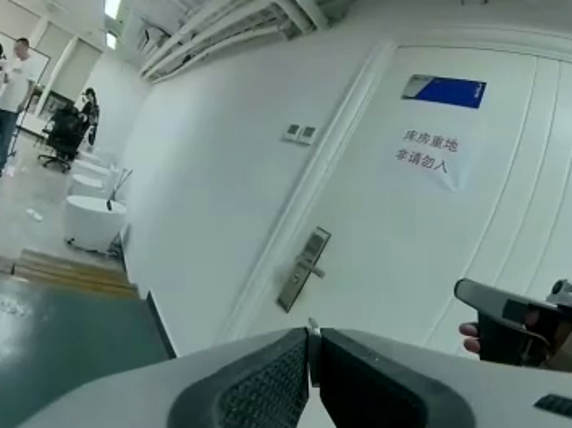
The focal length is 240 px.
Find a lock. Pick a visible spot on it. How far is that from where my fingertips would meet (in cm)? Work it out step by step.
Where the fingertips would meet: at (326, 321), depth ≈ 11.0 cm
Lock: at (306, 265), depth ≈ 87.0 cm
Ahead = object depth - fingertip depth = 87.0 - 11.0 = 76.0 cm
Right of the fingertips ≈ -2.2 cm
Down from the fingertips ≈ 15.3 cm
Total distance = √(ahead² + right² + down²) = √(76.0² + (-2.2)² + 15.3²) = 77.6 cm
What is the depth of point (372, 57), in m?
0.98
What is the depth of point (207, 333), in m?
1.10
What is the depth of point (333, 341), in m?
0.09
